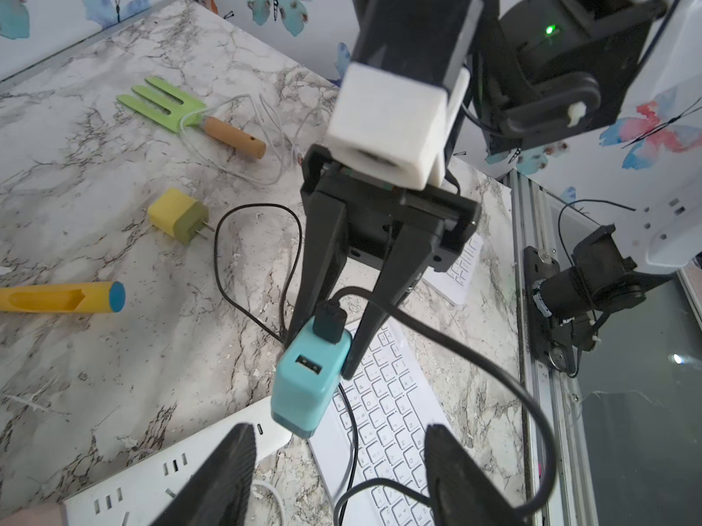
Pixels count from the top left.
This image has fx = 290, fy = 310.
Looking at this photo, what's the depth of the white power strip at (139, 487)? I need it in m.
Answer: 0.199 meters
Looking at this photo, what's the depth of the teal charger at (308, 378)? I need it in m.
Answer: 0.129 meters
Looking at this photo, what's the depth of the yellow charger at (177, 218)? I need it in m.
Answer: 0.298 meters
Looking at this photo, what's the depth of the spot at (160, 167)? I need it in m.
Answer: 0.350 meters
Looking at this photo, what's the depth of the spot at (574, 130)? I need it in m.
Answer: 0.164 meters
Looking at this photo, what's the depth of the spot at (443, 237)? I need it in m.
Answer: 0.161 meters
